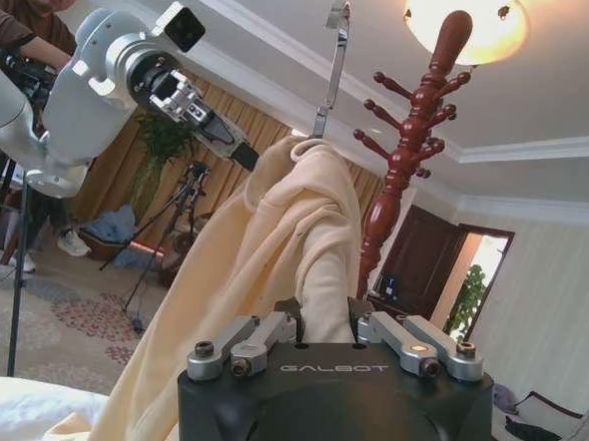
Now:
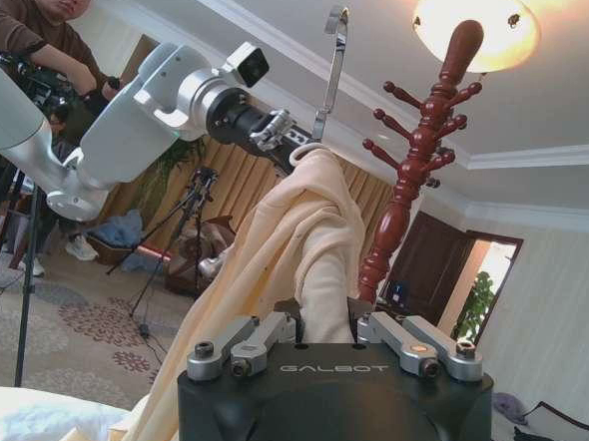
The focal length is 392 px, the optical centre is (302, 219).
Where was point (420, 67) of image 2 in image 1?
[411, 59]
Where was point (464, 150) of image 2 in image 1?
[456, 143]
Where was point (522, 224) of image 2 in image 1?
[514, 218]
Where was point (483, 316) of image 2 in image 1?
[476, 309]
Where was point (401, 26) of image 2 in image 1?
[392, 18]
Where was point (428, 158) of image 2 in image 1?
[418, 147]
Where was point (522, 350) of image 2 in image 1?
[514, 341]
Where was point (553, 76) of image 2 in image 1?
[543, 69]
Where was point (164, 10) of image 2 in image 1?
[154, 3]
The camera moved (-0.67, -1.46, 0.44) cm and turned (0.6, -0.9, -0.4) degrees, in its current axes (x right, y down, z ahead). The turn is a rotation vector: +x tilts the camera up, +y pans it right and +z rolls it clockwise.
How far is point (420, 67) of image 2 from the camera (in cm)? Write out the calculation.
Match in image 1: (411, 59)
Lens distortion: small
Without the rotation = (411, 59) rotated by (-0.6, 0.9, 0.4) degrees = (418, 64)
Shift in y = 64 - 67 = -3 px, too small to triangulate
Depth by eye: about 298.9 cm
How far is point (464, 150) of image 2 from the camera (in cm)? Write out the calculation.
Match in image 1: (456, 143)
Lens distortion: small
Without the rotation = (456, 143) rotated by (-0.6, 0.9, 0.4) degrees = (463, 148)
Shift in y = 148 - 150 = -2 px, too small to triangulate
Depth by eye: about 413.0 cm
